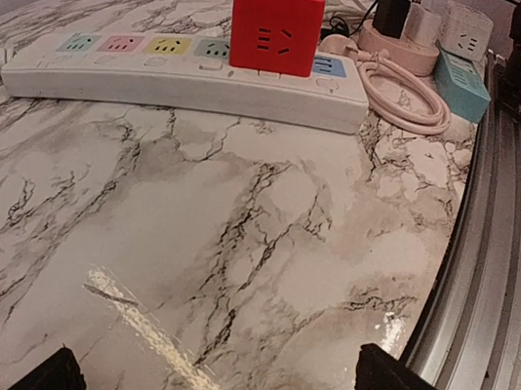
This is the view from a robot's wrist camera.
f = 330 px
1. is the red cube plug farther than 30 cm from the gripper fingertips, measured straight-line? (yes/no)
no
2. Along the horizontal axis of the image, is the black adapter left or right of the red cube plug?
right
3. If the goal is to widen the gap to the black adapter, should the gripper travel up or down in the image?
down
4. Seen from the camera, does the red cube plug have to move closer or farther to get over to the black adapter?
farther
